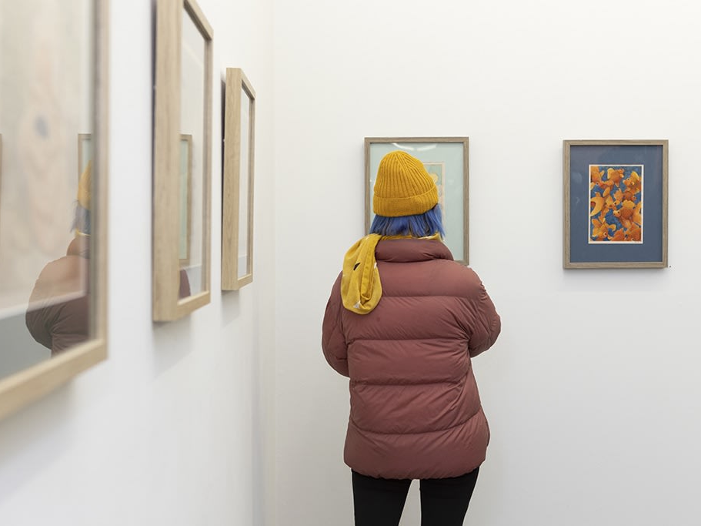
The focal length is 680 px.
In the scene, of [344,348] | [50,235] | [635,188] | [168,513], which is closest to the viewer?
[50,235]

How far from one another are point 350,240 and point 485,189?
58 cm

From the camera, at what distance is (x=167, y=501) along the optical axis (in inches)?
44.0

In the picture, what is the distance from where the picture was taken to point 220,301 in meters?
1.58

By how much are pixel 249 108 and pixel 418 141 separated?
93 centimetres

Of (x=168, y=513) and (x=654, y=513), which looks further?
(x=654, y=513)

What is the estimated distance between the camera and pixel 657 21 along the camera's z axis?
8.88 ft

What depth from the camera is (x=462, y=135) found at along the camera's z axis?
8.88 feet

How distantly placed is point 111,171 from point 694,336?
8.52ft

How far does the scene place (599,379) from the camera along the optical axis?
2.75 meters

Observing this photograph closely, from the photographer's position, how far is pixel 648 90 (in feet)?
8.90

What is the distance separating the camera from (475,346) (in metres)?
2.05

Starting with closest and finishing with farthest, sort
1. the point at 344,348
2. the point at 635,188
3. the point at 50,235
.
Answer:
the point at 50,235 < the point at 344,348 < the point at 635,188

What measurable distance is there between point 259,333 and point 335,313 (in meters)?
0.39

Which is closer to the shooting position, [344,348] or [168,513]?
[168,513]

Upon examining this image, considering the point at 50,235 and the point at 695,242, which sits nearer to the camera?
the point at 50,235

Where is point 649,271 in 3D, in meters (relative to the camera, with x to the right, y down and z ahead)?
(1.21, 0.03, 2.73)

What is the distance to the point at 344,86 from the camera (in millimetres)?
2702

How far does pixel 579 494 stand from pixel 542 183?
128 centimetres

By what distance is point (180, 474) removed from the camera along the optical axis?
3.98ft

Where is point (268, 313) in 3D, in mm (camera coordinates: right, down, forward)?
(-307, 187, 2537)

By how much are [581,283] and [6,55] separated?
2510mm

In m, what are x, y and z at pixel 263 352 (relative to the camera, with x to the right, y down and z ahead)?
(-0.31, 0.32, 2.42)
